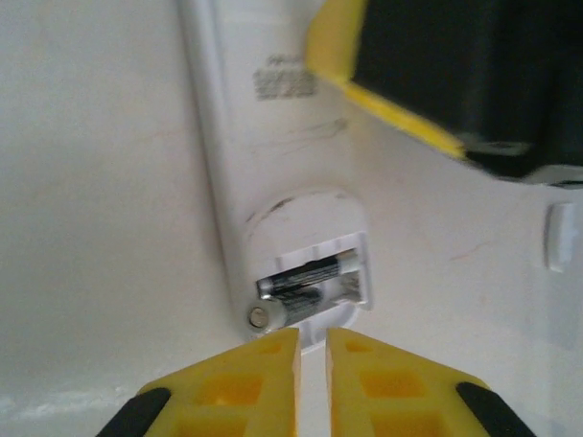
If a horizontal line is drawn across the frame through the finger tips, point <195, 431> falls below it.
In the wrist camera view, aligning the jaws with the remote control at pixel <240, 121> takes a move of 2.3 centimetres left and 4.5 centimetres up.
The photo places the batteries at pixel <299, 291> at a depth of 13.7 centimetres.
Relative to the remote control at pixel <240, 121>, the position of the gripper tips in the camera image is lower.
